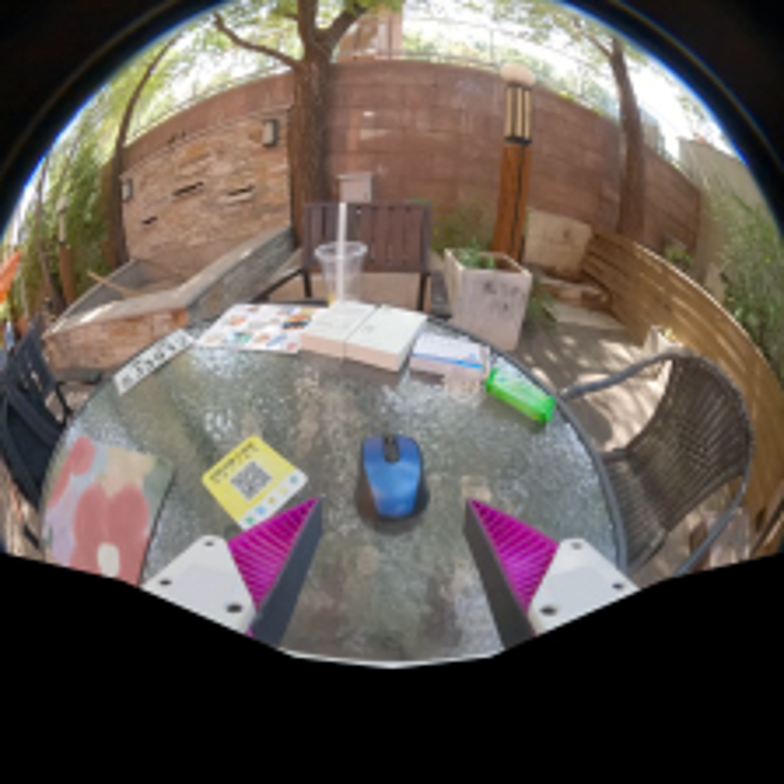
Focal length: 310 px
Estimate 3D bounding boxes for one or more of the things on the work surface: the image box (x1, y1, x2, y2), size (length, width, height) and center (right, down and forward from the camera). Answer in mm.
blue computer mouse: [357, 434, 427, 522]; [78, 54, 31]; [0, 76, 258] mm

